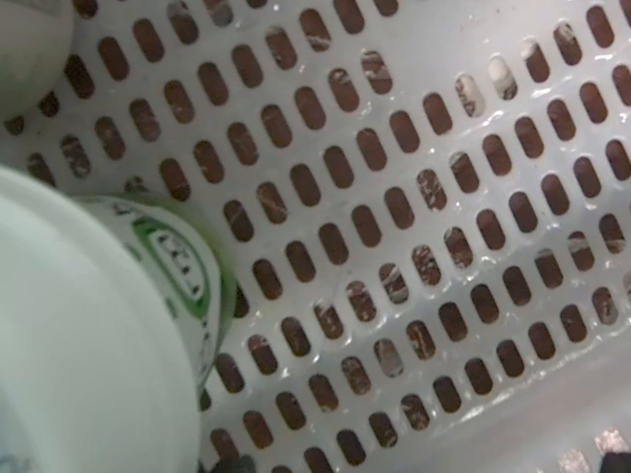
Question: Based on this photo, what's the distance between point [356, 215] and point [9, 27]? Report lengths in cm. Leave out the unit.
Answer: 8.4

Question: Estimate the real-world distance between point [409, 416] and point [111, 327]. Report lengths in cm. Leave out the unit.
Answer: 10.0

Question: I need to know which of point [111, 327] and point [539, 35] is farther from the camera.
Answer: point [539, 35]

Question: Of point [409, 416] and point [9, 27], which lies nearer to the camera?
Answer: point [9, 27]

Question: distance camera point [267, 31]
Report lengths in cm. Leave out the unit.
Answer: 14.7

